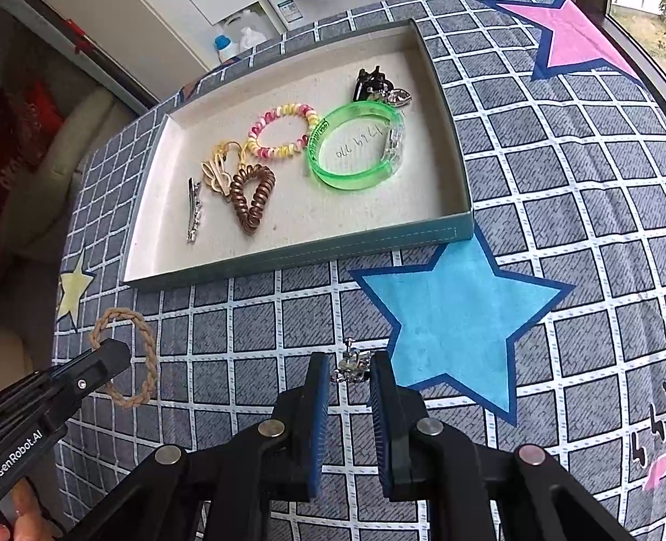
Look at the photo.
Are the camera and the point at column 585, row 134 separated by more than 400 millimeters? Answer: No.
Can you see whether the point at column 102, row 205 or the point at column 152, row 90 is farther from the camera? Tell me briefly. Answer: The farther one is the point at column 152, row 90.
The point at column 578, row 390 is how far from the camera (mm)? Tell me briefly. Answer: 146 millimeters, roughly.
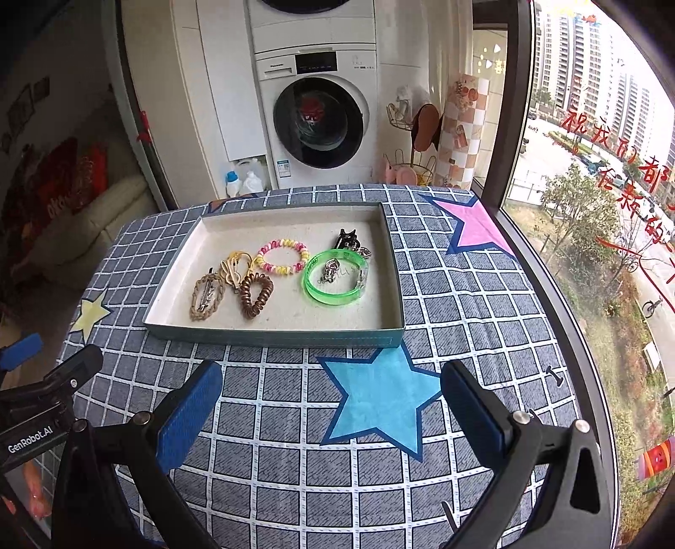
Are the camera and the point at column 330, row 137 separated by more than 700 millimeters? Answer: Yes.
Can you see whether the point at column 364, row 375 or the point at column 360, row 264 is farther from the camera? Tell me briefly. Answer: The farther one is the point at column 360, row 264.
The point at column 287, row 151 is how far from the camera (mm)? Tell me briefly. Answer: 1278 millimeters, roughly.
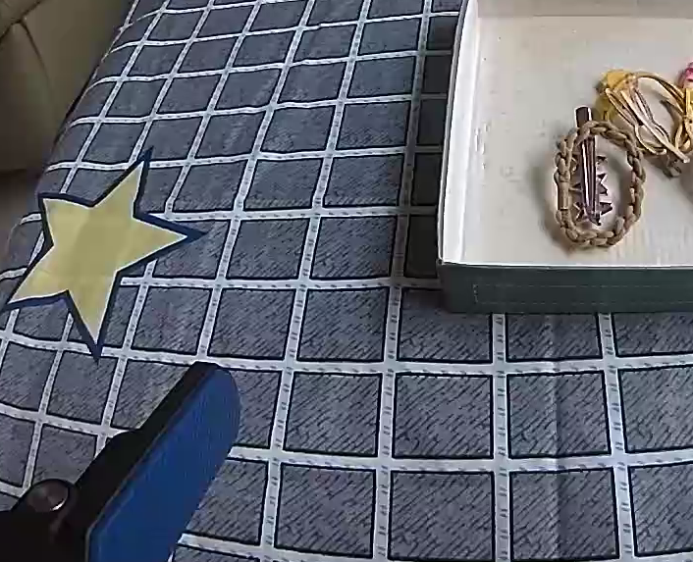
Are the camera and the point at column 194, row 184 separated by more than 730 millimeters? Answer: No.
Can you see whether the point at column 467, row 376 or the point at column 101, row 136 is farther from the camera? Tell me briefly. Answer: The farther one is the point at column 101, row 136.
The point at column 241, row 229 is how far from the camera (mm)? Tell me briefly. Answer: 299 millimeters, roughly.
